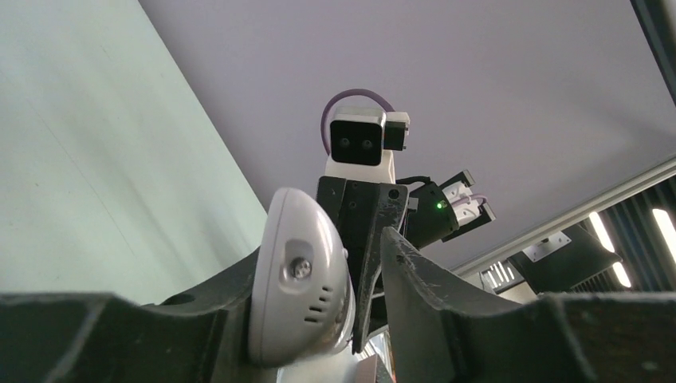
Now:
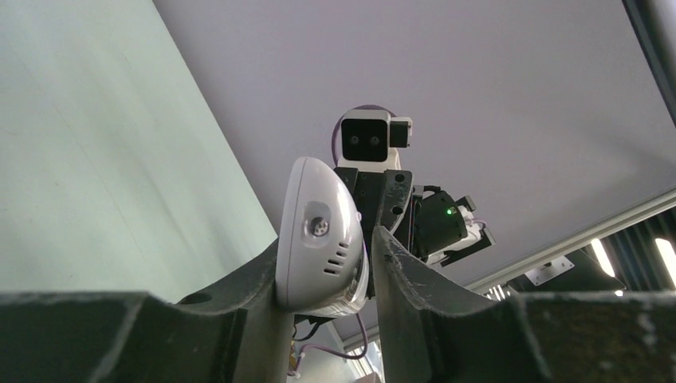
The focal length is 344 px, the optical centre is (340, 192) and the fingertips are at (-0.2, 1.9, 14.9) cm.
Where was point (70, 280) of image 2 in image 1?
[56, 281]
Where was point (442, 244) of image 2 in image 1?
[434, 238]
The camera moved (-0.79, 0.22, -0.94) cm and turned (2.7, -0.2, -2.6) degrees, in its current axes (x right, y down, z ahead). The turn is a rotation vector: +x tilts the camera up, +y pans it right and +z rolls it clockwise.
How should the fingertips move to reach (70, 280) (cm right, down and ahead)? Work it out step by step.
Match in image 1: (56, 281)
Lens distortion: small
With the camera's turn undone = (56, 281) rotated by (-2.7, 0.2, 2.6) degrees = (50, 285)
Shift in x = 50 - 70 = -20 px
Pixels from centre = 50 - 340 = -290 px
Depth = (focal length · move right - pixels from centre · move ahead) / shift = (344 · (-0.79) - (-290) · (-0.94)) / (-20) = (-271.76 - 272.6) / (-20) = -544.36 / (-20) = 27.2 cm
Right of the camera ≈ -21.6 cm
Down from the camera ≈ 7.1 cm
From the fingertips = (right, down, depth) - fingertips = (-21.6, 7.1, 27.2) - (-0.2, 1.9, 14.9) = (-21.4, 5.2, 12.3) cm
Is that point where the fingertips would close? no
